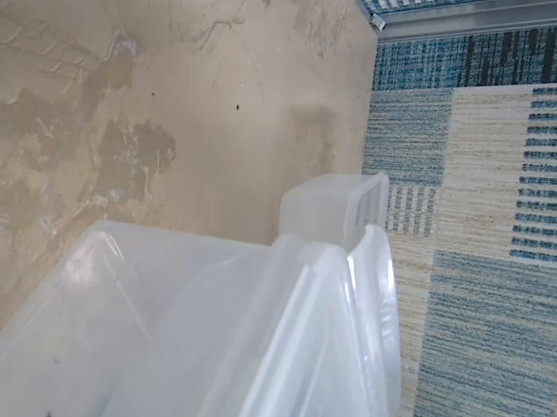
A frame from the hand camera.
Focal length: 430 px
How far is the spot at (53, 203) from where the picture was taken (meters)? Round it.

0.16

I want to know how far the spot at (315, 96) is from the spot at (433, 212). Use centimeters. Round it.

32

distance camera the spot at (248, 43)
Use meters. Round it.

0.31

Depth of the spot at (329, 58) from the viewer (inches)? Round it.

19

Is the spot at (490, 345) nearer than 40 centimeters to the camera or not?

no

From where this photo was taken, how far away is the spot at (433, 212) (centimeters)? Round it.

69

